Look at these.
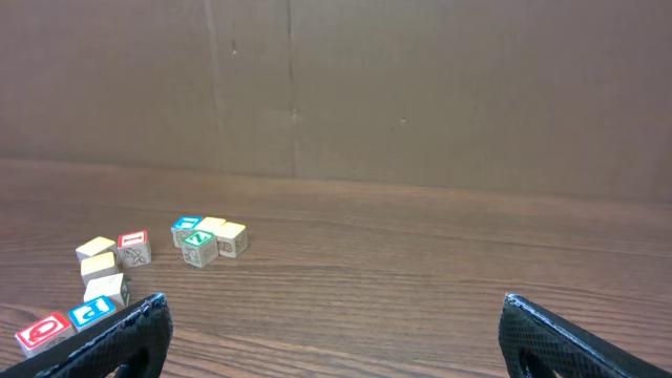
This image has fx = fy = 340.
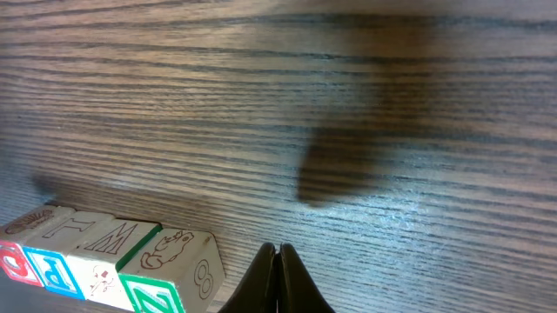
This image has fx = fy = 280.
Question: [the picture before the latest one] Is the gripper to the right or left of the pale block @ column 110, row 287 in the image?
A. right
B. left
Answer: A. right

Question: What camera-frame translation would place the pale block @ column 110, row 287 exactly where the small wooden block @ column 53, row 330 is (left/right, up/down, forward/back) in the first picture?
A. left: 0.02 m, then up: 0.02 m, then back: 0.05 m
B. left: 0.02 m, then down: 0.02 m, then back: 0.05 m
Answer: B. left: 0.02 m, then down: 0.02 m, then back: 0.05 m

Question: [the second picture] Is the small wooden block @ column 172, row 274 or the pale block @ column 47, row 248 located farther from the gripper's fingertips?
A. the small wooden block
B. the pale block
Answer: B. the pale block

